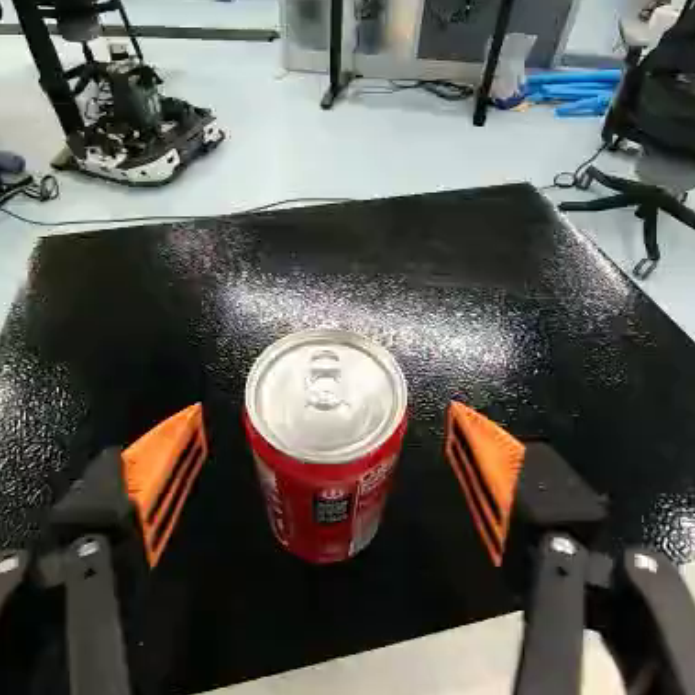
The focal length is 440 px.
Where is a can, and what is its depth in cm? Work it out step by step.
Pixel: (327, 389)
Edge pixels: (252, 446), (400, 446)
Size in pixels = 400 - 252 = 148 px
True size ~ 4.8 cm
Distance from the camera = focal length * true size / size in pixels = 440 * 4.8 / 148 = 14.3 cm
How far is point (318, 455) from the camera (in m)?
0.133
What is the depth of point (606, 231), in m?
1.770
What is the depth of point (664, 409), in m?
0.265
